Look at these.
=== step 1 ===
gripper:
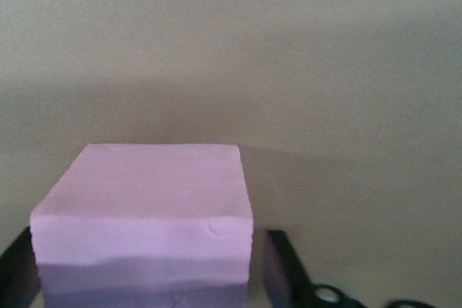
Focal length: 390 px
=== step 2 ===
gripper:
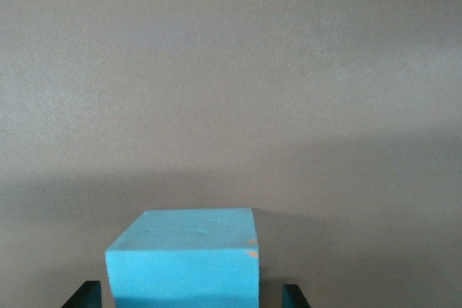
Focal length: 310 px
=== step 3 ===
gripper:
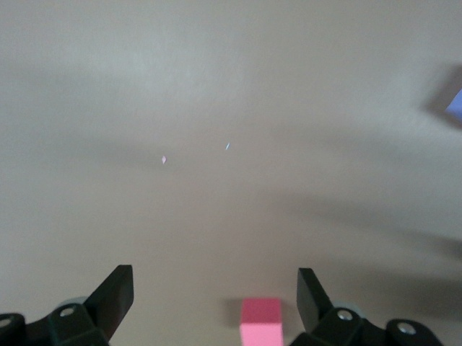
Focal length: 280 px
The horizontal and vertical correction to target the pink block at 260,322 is 0.050 m to the right and 0.177 m down.
